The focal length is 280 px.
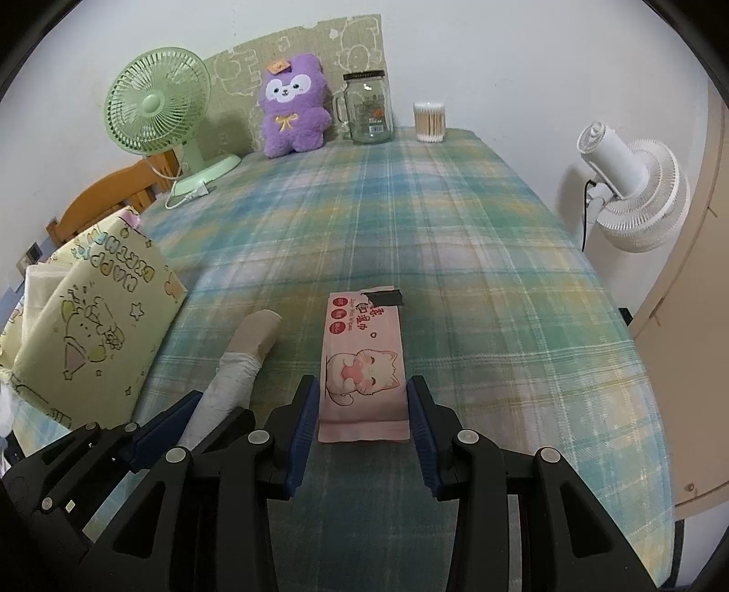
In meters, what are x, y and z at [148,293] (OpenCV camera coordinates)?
(-0.156, -0.015, 0.161)

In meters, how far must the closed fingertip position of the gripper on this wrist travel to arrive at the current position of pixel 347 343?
0.025

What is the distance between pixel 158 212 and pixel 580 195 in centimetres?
98.1

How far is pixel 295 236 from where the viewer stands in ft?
0.805

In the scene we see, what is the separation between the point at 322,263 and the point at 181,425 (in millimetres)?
151

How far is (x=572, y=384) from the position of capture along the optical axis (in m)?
0.119

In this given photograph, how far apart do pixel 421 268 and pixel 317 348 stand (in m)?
0.091

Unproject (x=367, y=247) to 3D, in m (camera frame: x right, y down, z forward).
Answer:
(0.004, -0.052, 0.218)

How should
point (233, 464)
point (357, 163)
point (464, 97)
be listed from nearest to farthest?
point (233, 464) → point (357, 163) → point (464, 97)

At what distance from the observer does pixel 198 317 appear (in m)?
0.192

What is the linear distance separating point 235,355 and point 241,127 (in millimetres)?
614

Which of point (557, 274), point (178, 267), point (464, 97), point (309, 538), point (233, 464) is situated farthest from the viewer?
point (464, 97)

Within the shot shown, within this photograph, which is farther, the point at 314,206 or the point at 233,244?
the point at 314,206

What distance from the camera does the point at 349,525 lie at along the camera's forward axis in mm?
95

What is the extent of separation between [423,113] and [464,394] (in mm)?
455

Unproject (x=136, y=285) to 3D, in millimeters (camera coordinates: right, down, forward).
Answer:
(-158, -19, 149)

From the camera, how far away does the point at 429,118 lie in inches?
15.04

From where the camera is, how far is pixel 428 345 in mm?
151

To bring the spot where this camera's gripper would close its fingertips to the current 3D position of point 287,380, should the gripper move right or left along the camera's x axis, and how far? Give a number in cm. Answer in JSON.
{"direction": "left", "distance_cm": 4.2}

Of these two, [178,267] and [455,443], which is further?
[178,267]

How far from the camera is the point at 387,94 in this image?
1.230 ft

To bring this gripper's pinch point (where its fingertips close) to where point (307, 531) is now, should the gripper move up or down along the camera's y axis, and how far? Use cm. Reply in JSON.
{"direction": "down", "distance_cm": 5.9}

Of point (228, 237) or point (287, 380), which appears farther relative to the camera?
point (228, 237)

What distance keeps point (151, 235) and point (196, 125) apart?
222 mm

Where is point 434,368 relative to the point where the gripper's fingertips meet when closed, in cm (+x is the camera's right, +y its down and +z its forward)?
(3.7, -0.8, 1.2)

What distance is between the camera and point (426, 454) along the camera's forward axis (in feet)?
0.255

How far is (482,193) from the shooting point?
0.860ft
